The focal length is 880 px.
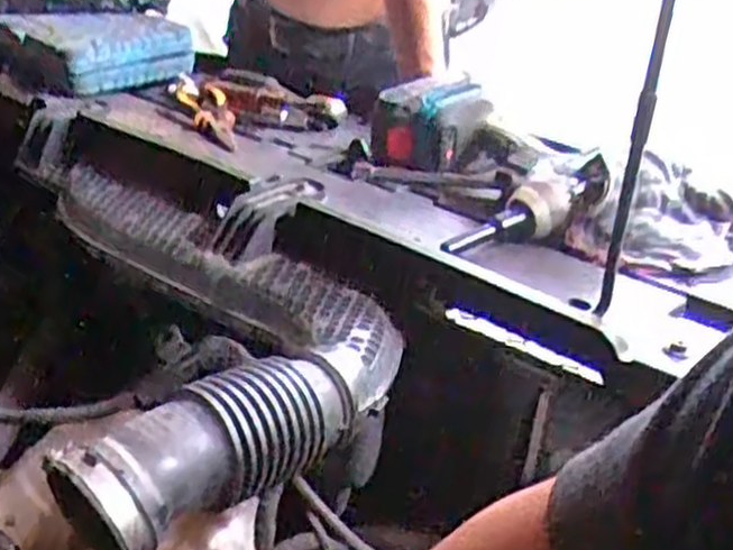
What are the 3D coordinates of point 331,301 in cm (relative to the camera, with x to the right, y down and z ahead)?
(-2.6, 2.0, 65.2)

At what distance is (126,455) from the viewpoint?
16.93 inches

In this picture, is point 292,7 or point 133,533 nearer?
point 133,533

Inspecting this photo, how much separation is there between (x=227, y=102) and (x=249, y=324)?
0.35m

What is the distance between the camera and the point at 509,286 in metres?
0.62

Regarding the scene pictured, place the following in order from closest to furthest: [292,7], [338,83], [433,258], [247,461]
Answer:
[247,461] → [433,258] → [338,83] → [292,7]

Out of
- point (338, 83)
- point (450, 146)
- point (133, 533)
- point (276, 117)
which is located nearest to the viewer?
point (133, 533)

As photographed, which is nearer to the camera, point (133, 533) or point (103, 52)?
point (133, 533)

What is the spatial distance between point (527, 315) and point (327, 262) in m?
0.17

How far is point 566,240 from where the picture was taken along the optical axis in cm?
71.4

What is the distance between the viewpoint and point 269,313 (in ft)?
2.14

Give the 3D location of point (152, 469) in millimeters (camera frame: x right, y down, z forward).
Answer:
(-107, 97, 431)

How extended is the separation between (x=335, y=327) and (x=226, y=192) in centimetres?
21.4

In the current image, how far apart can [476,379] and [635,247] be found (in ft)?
0.55

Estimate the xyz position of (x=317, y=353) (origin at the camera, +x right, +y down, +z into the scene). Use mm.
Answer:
(-31, 49, 553)

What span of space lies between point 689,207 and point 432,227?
0.23 meters

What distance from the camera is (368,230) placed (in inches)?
26.94

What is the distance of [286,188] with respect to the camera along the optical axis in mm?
759

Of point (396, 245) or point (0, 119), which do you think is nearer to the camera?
point (396, 245)

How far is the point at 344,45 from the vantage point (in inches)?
50.11

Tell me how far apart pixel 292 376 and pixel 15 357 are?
50.4 centimetres

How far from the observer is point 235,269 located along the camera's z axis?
69.5 cm

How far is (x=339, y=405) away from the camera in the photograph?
53.3 centimetres
